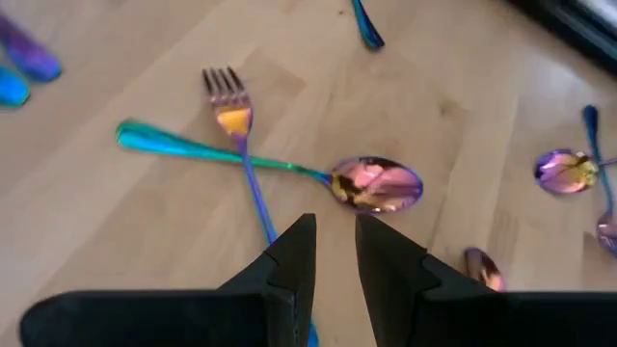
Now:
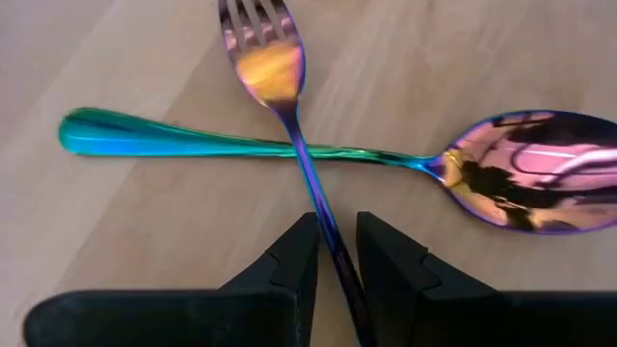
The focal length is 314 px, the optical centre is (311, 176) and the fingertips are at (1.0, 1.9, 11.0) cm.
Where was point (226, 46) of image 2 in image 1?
[209, 101]
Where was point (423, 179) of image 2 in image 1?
[320, 185]
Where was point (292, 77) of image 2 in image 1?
[245, 123]
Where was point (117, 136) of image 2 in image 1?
[151, 139]
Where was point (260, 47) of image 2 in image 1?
[229, 105]
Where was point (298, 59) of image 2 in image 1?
[248, 114]
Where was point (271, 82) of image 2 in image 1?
[233, 124]
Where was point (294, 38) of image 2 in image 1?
[247, 104]
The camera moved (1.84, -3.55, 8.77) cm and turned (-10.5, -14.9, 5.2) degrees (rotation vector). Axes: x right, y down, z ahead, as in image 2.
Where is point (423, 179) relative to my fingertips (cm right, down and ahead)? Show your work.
In image 1: (320, 185)
Lens distortion: small
With the camera's turn undone = (320, 185) rotated by (10.5, 14.9, -5.2) degrees = (403, 121)
Shift in y = 121 - 179 = -58 px
Pixels from centre = 121 - 176 = -55 px
Depth = (focal length * move down - pixels from centre * move ahead) / shift = (314 * (-3.55) - (-55) * 8.77) / (-58) = (-1114.7 - (-482.35)) / (-58) = -632.35 / (-58) = 10.9 cm
Right of the camera = (x - centre x) * depth / focal length = (423 - 311) * 10.9 / 314 = 3.9 cm
Down from the camera = (y - centre y) * depth / focal length = (179 - 176) * 10.9 / 314 = 0.1 cm
Offset = (right, down, depth) - fingertips = (3.9, 0.1, 10.9) - (1.0, 1.9, 11.0) = (2.9, -1.8, -0.1) cm
Between the fingers? maybe
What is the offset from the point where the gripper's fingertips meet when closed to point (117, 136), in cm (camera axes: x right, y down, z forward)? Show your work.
In image 1: (151, 139)
Lens distortion: small
With the camera's turn undone = (151, 139) rotated by (10.5, 14.9, -5.2) degrees = (235, 95)
Shift in x = 235 - 117 = 118 px
Pixels from centre = 235 - 311 = -76 px
Depth = (focal length * move right - pixels from centre * move ahead) / shift = (314 * 1.84 - (-76) * 8.77) / 118 = (577.76 - (-666.52)) / 118 = 1244.28 / 118 = 10.5 cm
Right of the camera = (x - centre x) * depth / focal length = (117 - 311) * 10.5 / 314 = -6.5 cm
Down from the camera = (y - centre y) * depth / focal length = (136 - 176) * 10.5 / 314 = -1.3 cm
Offset = (right, down, depth) - fingertips = (-6.5, -1.3, 10.5) - (1.0, 1.9, 11.0) = (-7.5, -3.2, -0.5) cm
Between the fingers? no
